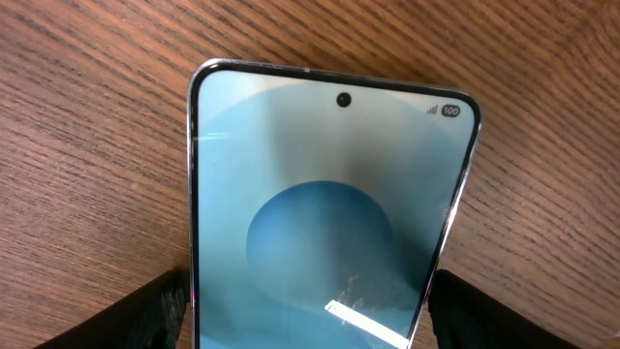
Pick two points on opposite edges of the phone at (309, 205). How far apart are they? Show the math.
True size ≈ 7.2 cm
Edges: (190, 203), (455, 208)
Apparent size = sqrt((455 - 190)^2 + (208 - 203)^2) = 265 px
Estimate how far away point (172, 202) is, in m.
0.09
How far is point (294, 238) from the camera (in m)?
0.09
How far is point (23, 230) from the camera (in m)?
0.09
